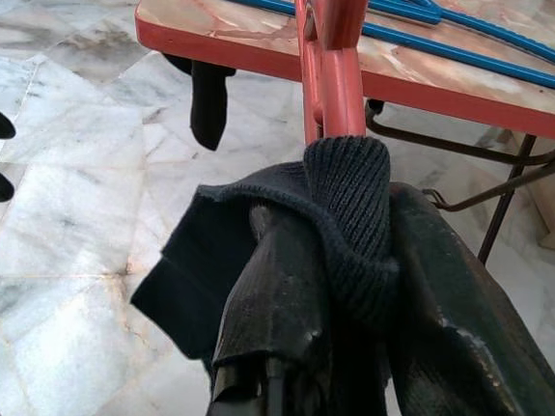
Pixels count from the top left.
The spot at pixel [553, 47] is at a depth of 328 mm.
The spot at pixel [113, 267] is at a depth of 892 mm.
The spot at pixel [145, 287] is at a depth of 137 mm.
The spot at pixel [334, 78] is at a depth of 88 mm.
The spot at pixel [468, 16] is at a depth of 313 mm.
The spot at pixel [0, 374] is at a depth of 722 mm.
